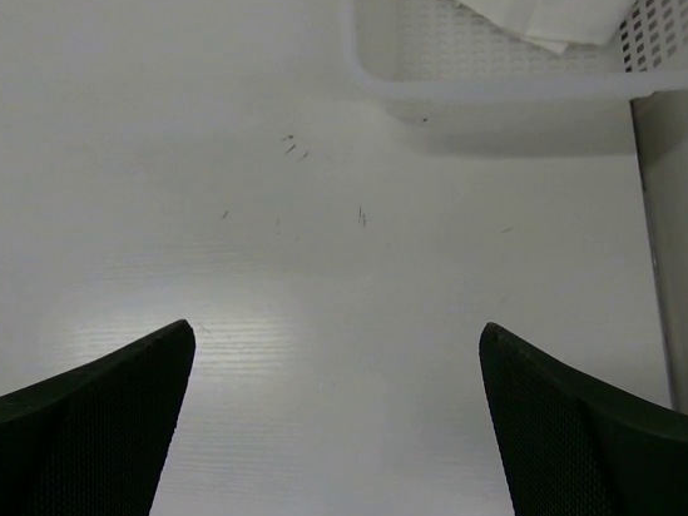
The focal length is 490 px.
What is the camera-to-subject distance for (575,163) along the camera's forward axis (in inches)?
16.11

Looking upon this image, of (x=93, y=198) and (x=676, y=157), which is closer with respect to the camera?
(x=676, y=157)

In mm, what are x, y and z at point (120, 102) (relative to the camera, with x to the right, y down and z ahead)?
(-205, -143, 457)

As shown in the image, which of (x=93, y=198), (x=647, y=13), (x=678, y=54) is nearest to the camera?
(x=678, y=54)

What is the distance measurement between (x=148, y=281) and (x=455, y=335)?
0.850ft

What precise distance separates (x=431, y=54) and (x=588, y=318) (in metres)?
0.261

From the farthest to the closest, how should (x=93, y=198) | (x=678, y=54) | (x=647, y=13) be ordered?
(x=93, y=198), (x=647, y=13), (x=678, y=54)

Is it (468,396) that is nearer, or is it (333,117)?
(468,396)

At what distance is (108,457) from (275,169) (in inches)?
13.89

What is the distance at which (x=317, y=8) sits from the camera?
461 millimetres

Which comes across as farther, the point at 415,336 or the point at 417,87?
the point at 415,336

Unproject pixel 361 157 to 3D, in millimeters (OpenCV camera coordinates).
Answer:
(15, -87, 426)

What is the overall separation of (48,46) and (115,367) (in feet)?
1.626

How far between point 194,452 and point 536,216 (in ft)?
1.102

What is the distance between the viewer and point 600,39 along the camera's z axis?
1.337 ft

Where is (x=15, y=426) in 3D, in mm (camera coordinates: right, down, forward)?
(-49, 25, 73)

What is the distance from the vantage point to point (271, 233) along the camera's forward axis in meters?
0.418

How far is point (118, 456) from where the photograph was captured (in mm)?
102

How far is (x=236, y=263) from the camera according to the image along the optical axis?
0.415 metres

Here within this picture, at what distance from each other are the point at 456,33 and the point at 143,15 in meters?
0.296

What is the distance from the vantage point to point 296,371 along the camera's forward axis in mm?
393

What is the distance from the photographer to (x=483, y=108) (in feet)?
1.397

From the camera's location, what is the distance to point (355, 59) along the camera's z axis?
0.332m
